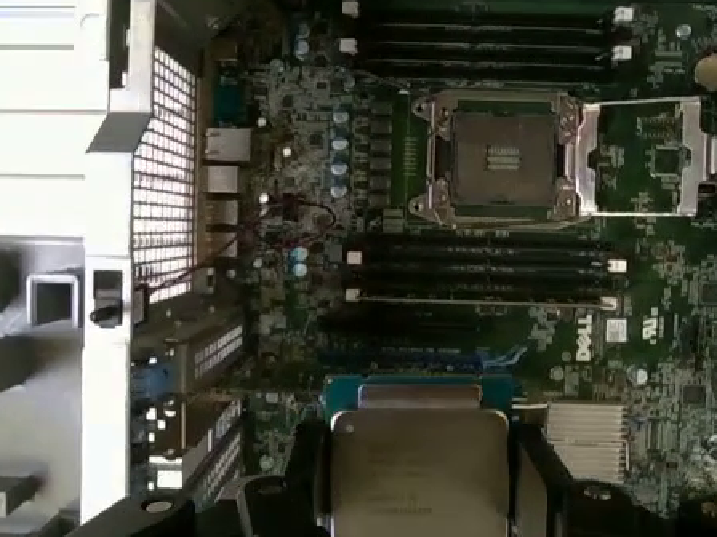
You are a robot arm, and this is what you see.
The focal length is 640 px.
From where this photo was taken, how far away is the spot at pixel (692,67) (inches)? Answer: 13.7 in
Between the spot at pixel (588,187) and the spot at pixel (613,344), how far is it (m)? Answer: 0.092 m
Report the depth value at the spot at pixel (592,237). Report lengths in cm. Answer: 35.5 cm
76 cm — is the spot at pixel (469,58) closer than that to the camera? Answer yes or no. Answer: yes
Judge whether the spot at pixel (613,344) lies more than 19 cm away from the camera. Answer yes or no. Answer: yes
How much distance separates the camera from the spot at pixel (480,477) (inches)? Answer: 6.1 in
